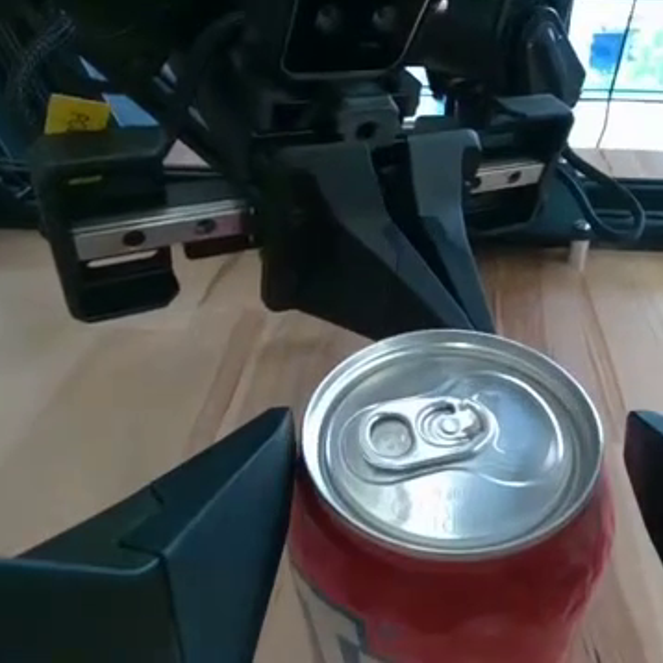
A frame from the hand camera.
- sideways offset of the can from fingertips (mm; count right as positive): -6
- estimated depth of the can (mm): 92
